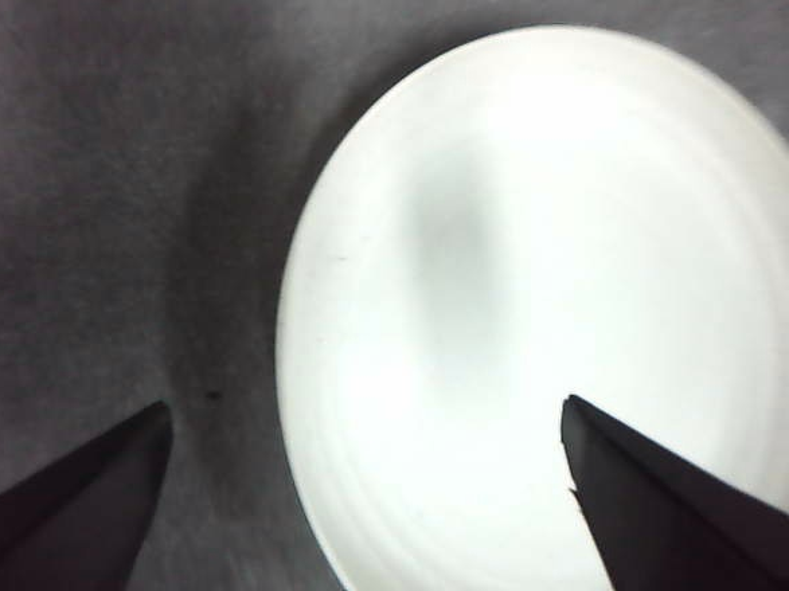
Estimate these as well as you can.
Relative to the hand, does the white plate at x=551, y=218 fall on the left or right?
Hmm, right.

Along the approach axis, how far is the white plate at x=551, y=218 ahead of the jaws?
I'd say 0.103 m.

